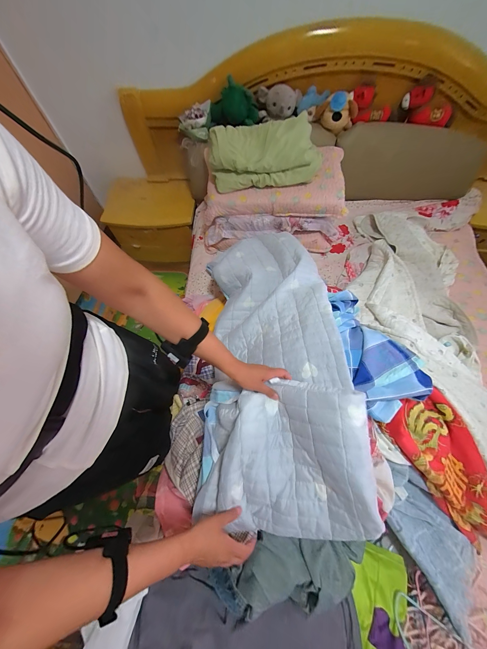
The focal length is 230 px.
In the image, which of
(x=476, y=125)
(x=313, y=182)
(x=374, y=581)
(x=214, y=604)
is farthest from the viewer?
(x=476, y=125)

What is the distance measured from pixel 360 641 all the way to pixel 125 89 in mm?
2232

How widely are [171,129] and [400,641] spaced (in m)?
2.098

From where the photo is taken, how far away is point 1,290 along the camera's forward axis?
7.55 inches

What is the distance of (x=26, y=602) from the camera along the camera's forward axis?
0.869ft

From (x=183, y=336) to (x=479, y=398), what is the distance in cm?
101.3

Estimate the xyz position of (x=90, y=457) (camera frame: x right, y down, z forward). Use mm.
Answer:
(-230, 200, 347)

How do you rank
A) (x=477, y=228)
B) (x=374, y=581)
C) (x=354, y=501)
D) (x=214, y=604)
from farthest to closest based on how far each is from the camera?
(x=477, y=228)
(x=374, y=581)
(x=214, y=604)
(x=354, y=501)

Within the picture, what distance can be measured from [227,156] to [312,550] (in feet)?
4.183

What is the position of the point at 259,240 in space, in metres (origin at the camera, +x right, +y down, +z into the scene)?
(0.072, -0.388, 1.076)

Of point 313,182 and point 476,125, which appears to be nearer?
point 313,182

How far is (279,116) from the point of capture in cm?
111.4

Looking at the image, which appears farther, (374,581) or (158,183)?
(158,183)

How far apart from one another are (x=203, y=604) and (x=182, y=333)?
2.012ft

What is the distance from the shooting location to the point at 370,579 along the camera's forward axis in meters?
0.576

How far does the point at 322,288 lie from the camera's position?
2.428 ft

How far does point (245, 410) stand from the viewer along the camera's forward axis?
1.680ft

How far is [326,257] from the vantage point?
1.214 metres

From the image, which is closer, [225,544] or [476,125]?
[225,544]

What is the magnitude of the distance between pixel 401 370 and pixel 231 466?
0.473 m

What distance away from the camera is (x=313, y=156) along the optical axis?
969 millimetres

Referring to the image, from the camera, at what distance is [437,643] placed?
57.9cm

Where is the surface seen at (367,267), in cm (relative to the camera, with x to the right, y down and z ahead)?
(59.7, -27.6, 111.4)
